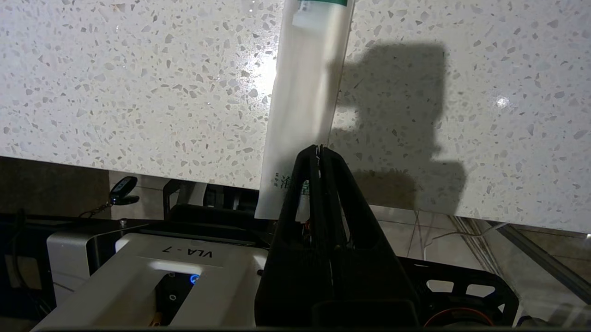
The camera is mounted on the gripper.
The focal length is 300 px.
farther object (pixel (x=517, y=109) | pixel (x=82, y=301))	Pixel (x=82, y=301)
pixel (x=430, y=68) z-depth	174 mm
pixel (x=246, y=87) z-depth	185 mm
pixel (x=287, y=113) observed depth	184 mm
3D dist pixel (x=246, y=87) to pixel (x=468, y=23)	133 mm
pixel (x=468, y=23) range from camera	166 mm
